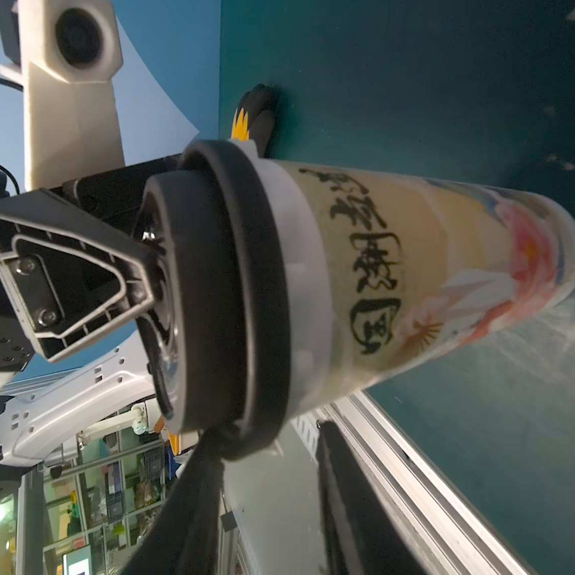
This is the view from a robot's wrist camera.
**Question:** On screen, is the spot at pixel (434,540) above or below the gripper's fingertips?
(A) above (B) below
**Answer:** B

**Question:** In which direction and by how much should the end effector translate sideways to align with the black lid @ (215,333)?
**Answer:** 0.4 in to the left.

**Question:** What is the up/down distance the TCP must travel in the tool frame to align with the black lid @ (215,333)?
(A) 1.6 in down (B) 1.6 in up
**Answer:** B

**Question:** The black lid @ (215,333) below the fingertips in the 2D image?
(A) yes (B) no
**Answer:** B

